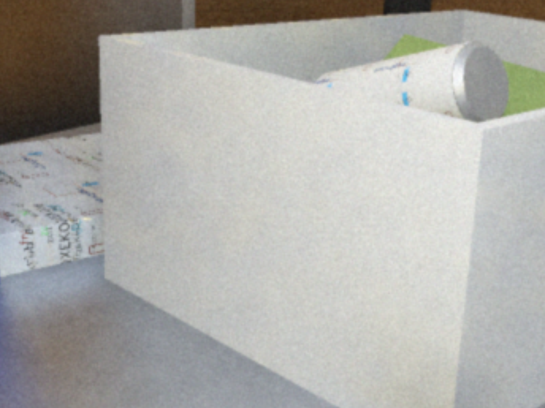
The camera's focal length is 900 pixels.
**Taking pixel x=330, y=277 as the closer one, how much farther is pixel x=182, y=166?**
Approx. 3.1 inches

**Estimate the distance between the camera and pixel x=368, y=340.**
Approx. 18.2 inches

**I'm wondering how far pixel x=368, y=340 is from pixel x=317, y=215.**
Approx. 2.7 inches

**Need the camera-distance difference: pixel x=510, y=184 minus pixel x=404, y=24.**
Approx. -14.6 inches

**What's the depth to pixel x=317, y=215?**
Approx. 18.6 inches

